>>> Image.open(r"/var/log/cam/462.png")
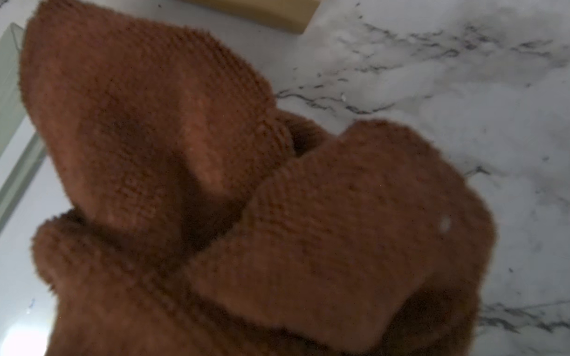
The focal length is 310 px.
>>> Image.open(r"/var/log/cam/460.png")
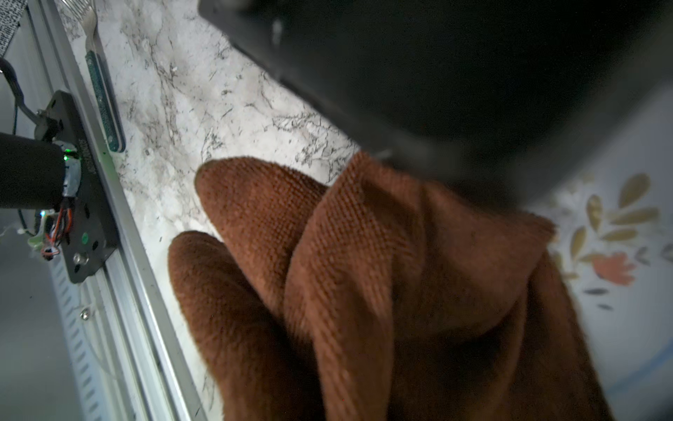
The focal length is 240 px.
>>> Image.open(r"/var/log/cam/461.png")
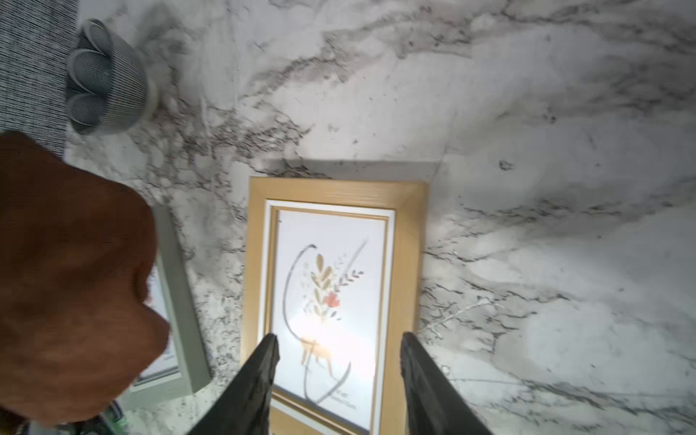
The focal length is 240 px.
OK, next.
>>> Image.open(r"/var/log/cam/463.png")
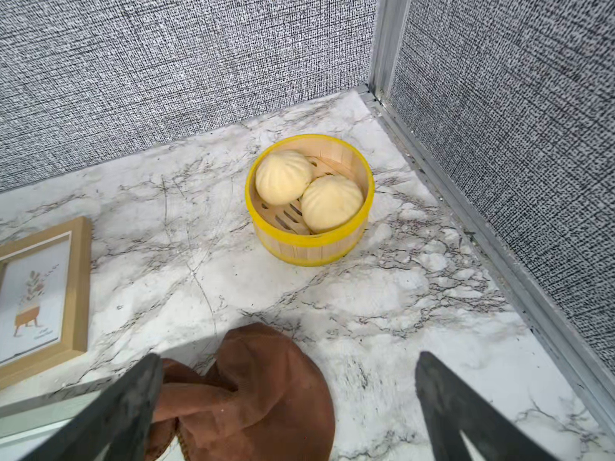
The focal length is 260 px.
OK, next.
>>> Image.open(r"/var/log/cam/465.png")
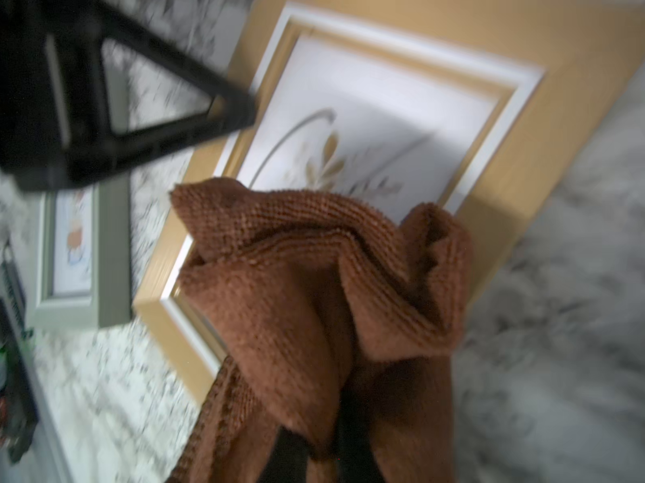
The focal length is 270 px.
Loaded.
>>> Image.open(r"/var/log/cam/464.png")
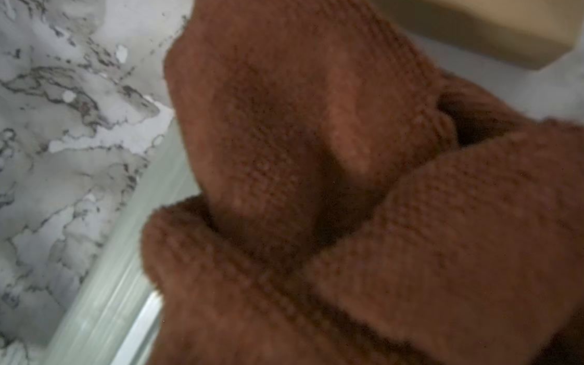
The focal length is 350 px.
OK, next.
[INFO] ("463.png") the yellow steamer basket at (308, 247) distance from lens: 0.295m
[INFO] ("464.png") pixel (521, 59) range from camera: 0.091m
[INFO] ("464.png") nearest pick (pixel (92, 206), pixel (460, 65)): pixel (460, 65)
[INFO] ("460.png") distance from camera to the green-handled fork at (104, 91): 0.242m
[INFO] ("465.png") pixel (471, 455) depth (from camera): 0.094m
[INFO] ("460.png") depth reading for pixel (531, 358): 0.090m
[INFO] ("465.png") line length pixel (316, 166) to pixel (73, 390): 0.300m
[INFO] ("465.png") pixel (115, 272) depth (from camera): 0.201m
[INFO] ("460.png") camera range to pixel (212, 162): 0.078m
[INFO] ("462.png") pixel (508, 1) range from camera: 0.140m
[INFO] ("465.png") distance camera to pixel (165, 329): 0.160m
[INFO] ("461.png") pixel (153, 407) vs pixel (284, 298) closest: pixel (284, 298)
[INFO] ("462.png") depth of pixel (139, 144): 0.060m
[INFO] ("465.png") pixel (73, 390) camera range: 0.247m
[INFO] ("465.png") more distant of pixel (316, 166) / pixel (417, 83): pixel (316, 166)
